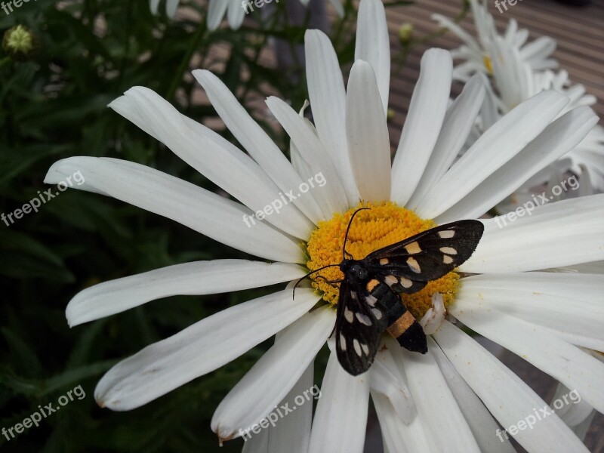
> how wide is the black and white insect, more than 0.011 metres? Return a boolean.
true
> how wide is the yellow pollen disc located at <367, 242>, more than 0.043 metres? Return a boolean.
false
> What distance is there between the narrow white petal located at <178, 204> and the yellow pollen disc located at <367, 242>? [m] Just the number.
0.03
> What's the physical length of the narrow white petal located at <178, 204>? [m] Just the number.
0.03
